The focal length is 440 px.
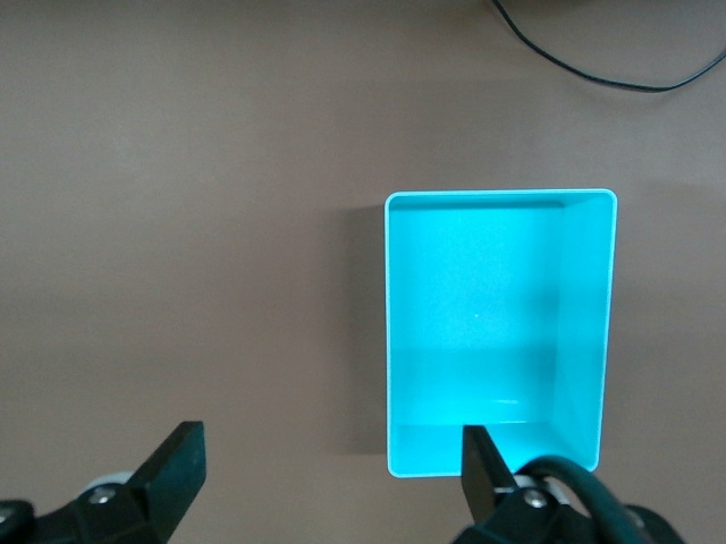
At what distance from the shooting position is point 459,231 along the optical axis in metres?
0.555

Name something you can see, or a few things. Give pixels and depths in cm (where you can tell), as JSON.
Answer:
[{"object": "box", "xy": [590, 329], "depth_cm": 48.9}, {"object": "black cable", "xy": [604, 81]}]

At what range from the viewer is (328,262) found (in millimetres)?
560

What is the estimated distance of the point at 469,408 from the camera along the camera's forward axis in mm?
589

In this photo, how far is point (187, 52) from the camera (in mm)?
522

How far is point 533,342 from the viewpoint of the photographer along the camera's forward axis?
1.887 ft

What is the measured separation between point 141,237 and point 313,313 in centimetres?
23.9

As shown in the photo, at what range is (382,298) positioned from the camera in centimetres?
56.7

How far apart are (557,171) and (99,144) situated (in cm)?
56.9

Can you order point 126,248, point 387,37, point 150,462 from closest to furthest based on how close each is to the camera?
1. point 150,462
2. point 387,37
3. point 126,248

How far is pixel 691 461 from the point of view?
1.978 feet

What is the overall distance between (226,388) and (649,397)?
570 mm

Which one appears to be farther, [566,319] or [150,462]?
[566,319]

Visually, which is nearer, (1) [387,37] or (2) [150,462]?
(2) [150,462]

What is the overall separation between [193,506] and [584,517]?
25.36 inches

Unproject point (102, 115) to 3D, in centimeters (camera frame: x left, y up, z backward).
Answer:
(32.2, 19.5, -53.2)

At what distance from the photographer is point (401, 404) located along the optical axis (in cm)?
58.8

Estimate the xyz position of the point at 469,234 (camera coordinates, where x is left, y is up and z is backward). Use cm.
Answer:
(-13.0, 5.0, -55.5)
